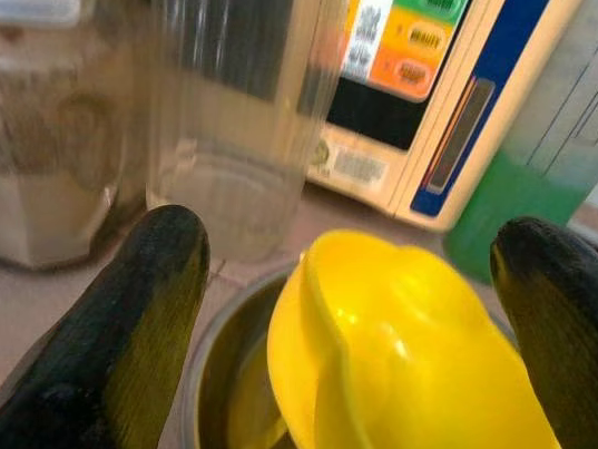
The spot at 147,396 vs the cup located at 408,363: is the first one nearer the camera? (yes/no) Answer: yes
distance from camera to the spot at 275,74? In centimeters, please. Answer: ~21.8 centimeters
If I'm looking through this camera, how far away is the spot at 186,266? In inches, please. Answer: ~3.3 inches
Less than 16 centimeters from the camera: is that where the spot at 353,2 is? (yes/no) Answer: no
